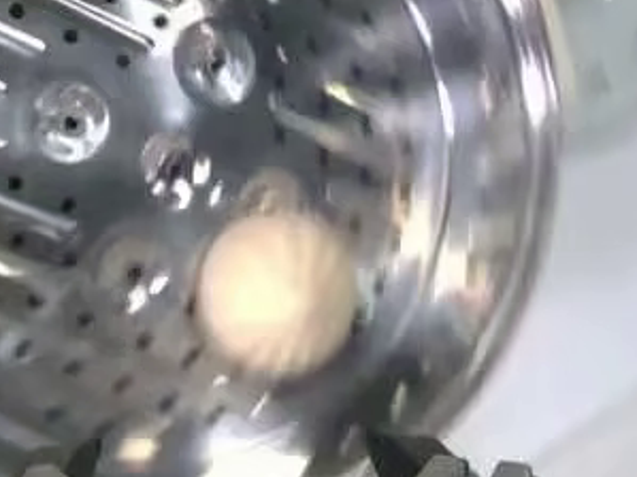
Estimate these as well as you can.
Give a pixel on the steamer, and its distance along the optical axis in m.
Answer:
(22, 150), 0.296 m
Can the camera see the bun right now? True or false?
Answer:
True.
